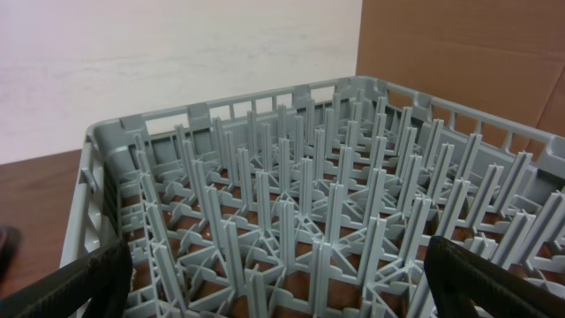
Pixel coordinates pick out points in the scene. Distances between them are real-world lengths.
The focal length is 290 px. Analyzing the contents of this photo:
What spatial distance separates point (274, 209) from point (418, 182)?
21.1cm

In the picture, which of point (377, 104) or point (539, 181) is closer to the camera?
point (539, 181)

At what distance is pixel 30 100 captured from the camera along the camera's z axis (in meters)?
0.467

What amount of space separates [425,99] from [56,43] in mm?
588

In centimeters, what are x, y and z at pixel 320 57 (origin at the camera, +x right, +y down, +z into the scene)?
(9.3, -23.2, 66.3)

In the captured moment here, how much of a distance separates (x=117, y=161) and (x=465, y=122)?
1.685 feet

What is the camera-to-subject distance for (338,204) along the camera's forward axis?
27.9cm

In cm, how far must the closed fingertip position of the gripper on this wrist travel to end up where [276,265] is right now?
20.3

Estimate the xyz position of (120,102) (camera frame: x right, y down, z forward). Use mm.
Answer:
(-294, -103, 525)

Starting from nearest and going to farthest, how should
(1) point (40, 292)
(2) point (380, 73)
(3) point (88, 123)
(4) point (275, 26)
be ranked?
(1) point (40, 292) < (3) point (88, 123) < (4) point (275, 26) < (2) point (380, 73)

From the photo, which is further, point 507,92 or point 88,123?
point 88,123

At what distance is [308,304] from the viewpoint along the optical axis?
0.783 ft

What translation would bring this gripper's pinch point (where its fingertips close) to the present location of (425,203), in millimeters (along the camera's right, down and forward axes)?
(124, 4, 146)

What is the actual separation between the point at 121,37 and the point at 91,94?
0.369 feet

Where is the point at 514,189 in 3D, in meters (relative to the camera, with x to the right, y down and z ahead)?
(0.278, 0.038, 0.336)

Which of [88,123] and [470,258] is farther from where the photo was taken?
[88,123]

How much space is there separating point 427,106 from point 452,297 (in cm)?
42.1

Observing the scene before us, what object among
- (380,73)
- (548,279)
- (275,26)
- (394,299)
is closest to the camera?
(394,299)

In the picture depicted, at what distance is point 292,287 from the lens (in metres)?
0.267

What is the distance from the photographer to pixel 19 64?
0.442m

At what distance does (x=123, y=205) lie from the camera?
37.1 cm

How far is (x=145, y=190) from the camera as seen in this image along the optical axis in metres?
0.290

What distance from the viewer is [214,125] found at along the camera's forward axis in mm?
427

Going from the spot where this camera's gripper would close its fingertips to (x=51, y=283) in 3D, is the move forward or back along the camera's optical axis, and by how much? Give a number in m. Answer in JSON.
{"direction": "back", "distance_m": 0.030}

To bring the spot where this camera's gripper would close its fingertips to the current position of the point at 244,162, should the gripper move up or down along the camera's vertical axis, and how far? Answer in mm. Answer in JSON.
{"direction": "up", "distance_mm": 30}

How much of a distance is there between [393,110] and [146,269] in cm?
45.4

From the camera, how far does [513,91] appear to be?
392 millimetres
